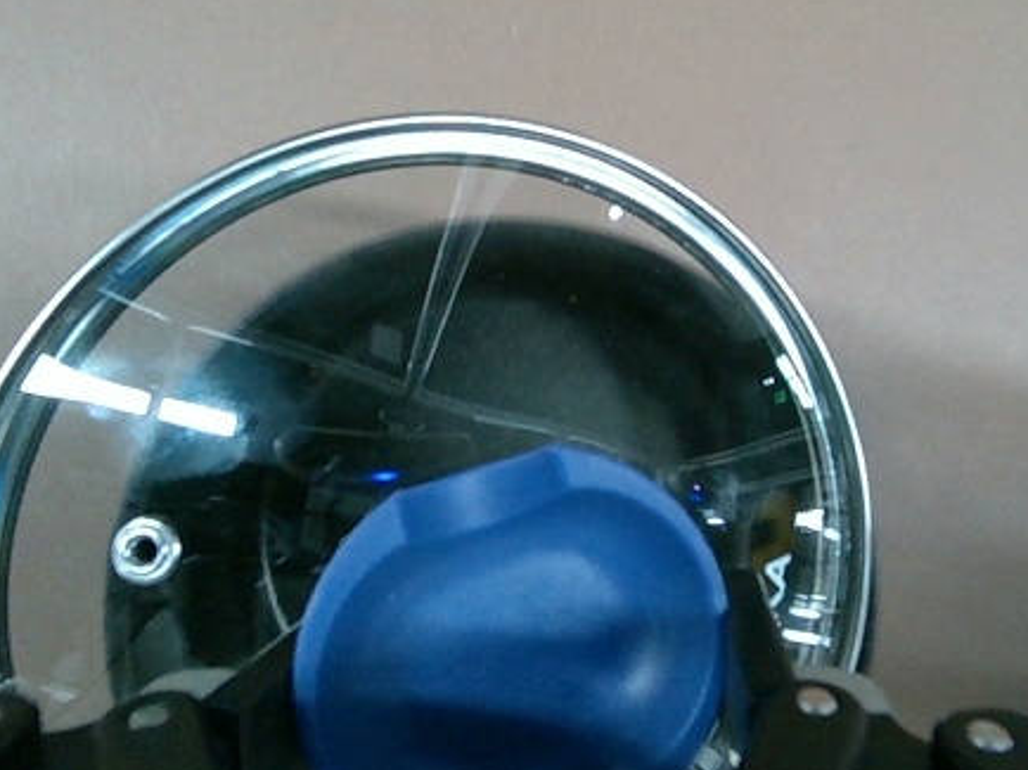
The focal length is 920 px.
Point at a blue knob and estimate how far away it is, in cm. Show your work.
Location: (517, 659)
Opposite edges: (298, 724), (726, 591)
Size in the image = sqrt((726 - 298)^2 + (724 - 591)^2) = 448 px
Real size: about 6.0 cm
Depth = focal length * real size / size in the image = 920 * 6.0 / 448 = 12.3 cm
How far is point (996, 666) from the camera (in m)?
0.298
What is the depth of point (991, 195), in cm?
30.9
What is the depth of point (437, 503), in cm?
12.6
